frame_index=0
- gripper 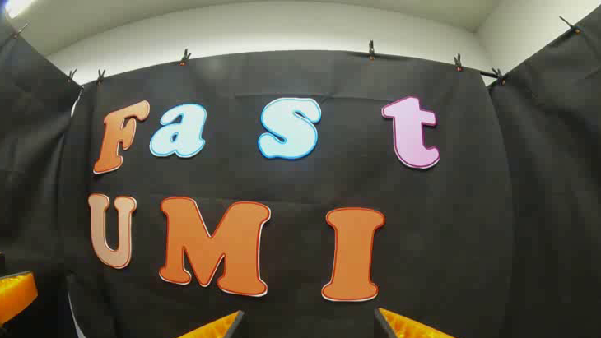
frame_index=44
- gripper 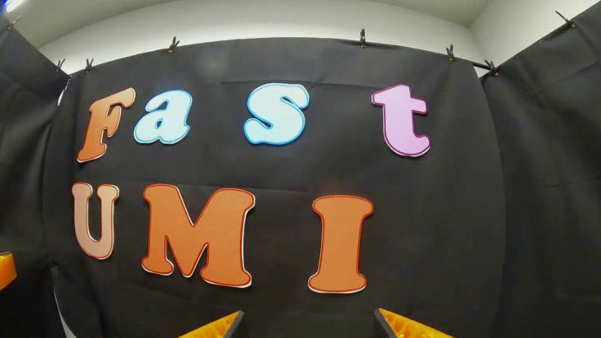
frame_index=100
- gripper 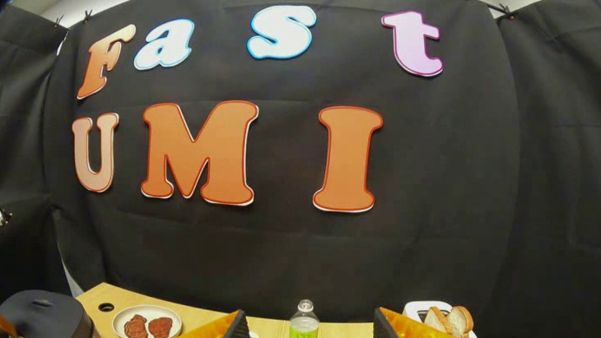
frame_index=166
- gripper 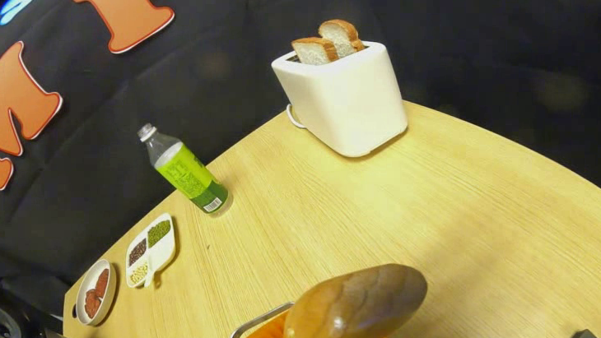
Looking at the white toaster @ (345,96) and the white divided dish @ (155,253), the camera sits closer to the white toaster.
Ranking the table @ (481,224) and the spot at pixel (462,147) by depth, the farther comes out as the spot at pixel (462,147).
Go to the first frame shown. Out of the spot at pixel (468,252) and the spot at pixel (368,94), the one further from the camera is the spot at pixel (368,94).
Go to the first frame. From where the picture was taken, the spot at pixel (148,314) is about 67.0 cm away.
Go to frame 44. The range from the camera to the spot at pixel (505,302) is 56.9 cm.
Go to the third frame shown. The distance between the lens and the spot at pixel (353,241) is 69.5 cm.
